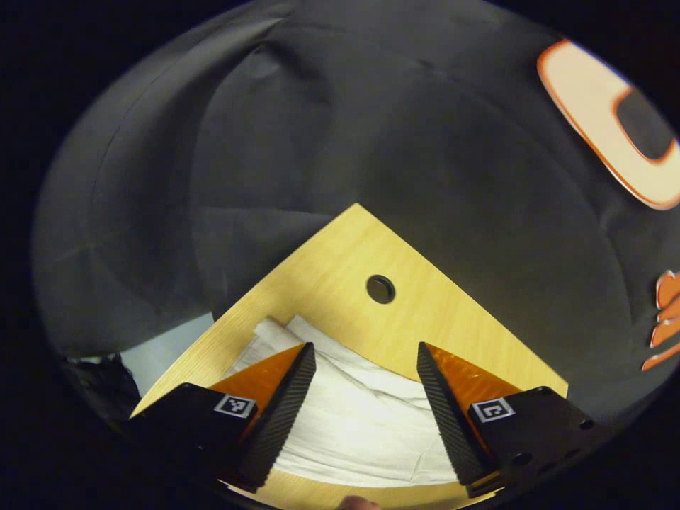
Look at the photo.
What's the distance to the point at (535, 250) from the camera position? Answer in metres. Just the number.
0.25
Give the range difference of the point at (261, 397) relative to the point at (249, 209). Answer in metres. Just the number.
-0.32
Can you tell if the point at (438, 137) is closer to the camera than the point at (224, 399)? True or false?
false
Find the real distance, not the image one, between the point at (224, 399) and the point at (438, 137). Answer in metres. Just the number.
0.36
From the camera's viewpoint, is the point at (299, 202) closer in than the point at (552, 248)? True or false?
false
